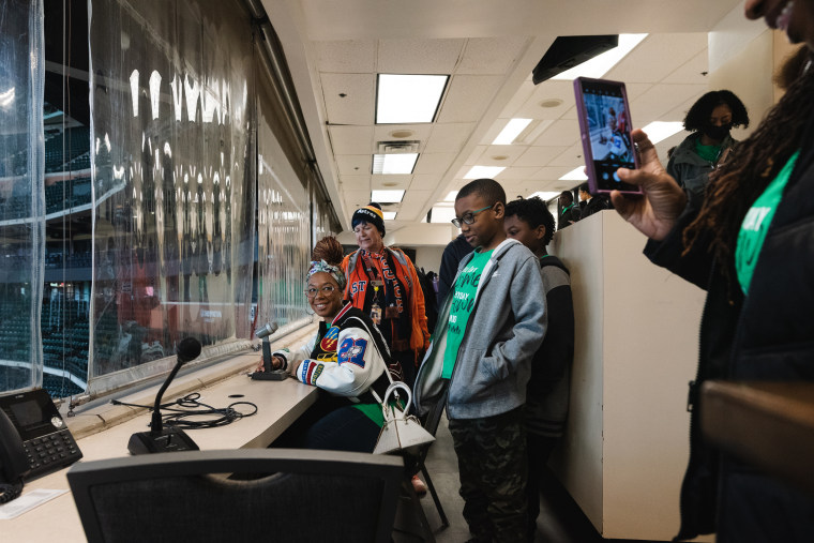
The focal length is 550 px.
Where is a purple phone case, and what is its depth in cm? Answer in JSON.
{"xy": [587, 132], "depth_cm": 85.7}
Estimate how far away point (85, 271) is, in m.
1.202
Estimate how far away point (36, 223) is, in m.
1.062
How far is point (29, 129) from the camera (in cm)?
104.4
